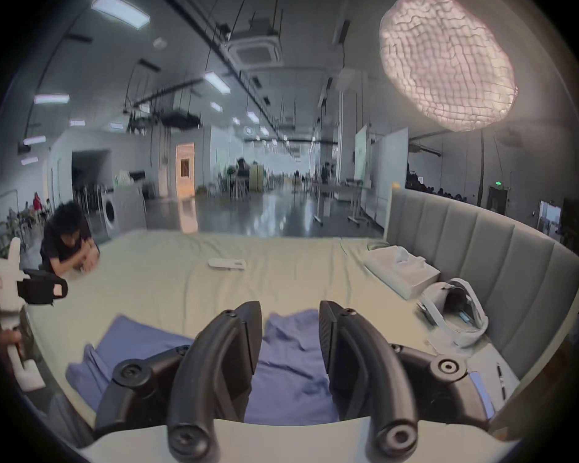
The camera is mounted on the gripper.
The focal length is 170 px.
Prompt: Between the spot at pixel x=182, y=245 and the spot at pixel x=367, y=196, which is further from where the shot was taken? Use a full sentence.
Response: Between the spot at pixel x=367, y=196 and the spot at pixel x=182, y=245, the object deeper in the scene is the spot at pixel x=367, y=196.

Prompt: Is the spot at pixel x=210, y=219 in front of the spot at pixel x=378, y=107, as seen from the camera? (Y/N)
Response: Y.

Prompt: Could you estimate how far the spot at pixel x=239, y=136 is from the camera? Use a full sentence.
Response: Looking through the camera, the spot at pixel x=239, y=136 is about 6.36 m away.

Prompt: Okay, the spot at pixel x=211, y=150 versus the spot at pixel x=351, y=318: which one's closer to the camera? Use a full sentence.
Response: Of the two, the spot at pixel x=211, y=150 and the spot at pixel x=351, y=318, the one nearest the camera is the spot at pixel x=351, y=318.

